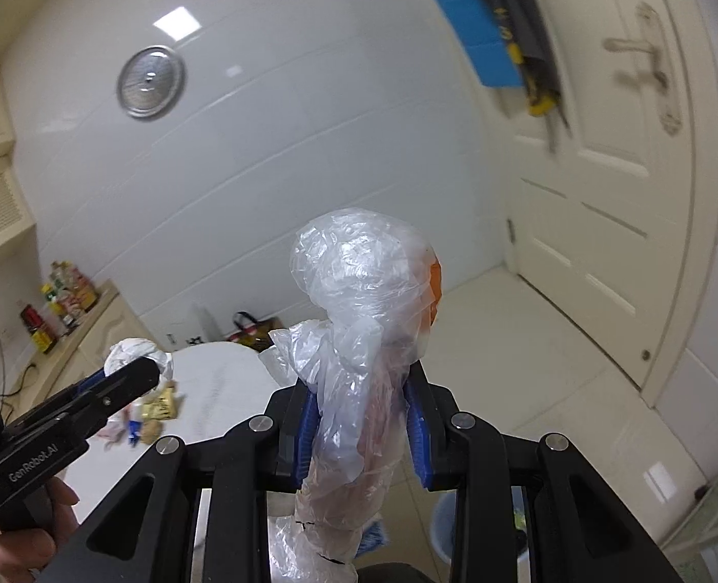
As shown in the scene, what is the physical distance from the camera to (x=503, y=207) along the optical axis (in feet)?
3.996

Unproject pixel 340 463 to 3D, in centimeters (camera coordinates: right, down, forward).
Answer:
(-0.6, 5.6, 9.2)

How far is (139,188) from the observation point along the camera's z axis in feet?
3.128

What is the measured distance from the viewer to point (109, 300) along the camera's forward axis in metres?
1.058

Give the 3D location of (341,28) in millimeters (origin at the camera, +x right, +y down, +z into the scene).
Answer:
(-62, -922, 829)

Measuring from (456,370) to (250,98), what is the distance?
48.28 inches

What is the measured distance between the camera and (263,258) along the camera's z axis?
3.966 ft

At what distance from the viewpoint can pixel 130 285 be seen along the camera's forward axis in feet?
3.718

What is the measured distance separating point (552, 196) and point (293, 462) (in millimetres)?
1059

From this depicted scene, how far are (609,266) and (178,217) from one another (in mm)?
1477

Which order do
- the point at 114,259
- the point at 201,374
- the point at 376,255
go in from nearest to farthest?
the point at 376,255
the point at 201,374
the point at 114,259

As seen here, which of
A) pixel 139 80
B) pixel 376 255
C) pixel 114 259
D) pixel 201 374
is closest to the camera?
pixel 376 255

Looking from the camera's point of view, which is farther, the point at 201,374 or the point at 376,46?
the point at 376,46

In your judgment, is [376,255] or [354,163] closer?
[376,255]

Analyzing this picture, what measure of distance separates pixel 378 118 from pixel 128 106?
3.144 ft

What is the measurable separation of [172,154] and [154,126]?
0.144 metres

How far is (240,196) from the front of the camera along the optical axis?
1072 millimetres

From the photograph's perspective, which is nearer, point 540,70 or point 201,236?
point 540,70

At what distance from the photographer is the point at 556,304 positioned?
3.634 feet

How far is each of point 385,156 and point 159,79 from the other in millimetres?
916

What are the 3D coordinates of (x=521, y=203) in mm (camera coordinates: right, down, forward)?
(620, -332, 1059)

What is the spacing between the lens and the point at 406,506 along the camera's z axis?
77.2 centimetres

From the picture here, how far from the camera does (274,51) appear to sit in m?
0.834
